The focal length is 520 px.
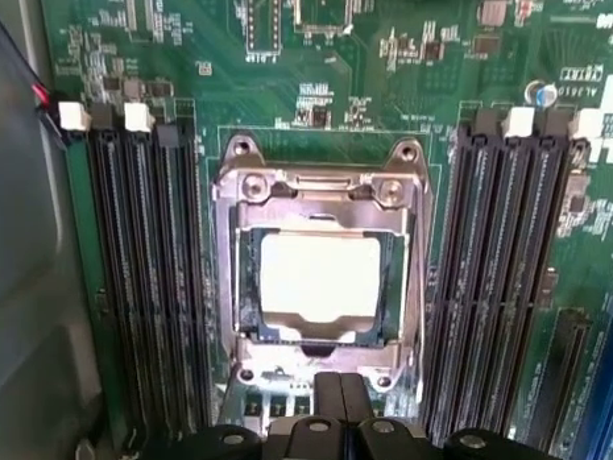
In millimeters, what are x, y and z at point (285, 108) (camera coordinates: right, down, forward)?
(-7, -40, 172)

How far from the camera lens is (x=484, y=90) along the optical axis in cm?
16.8

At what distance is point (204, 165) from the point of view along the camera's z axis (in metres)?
0.181

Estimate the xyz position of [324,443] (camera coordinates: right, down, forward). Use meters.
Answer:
(0.004, 0.042, 0.101)

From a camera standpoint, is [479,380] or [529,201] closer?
[529,201]

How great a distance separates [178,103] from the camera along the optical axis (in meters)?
0.173

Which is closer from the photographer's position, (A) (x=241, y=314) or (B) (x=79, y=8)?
(B) (x=79, y=8)

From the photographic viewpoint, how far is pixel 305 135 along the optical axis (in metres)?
0.175

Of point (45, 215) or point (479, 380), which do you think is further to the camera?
point (479, 380)

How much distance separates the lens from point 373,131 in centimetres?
17.4

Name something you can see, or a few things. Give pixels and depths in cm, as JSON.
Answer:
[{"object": "cpu", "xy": [318, 277], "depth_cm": 18.7}, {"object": "metal-framed motherboard socket", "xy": [321, 178], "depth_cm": 17.5}]

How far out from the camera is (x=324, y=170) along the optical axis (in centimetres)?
17.6

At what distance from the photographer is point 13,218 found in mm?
158

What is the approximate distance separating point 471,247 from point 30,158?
0.151m

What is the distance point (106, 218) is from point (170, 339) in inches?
2.18

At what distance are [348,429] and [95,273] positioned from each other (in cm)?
12.6

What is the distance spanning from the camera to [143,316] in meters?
0.202
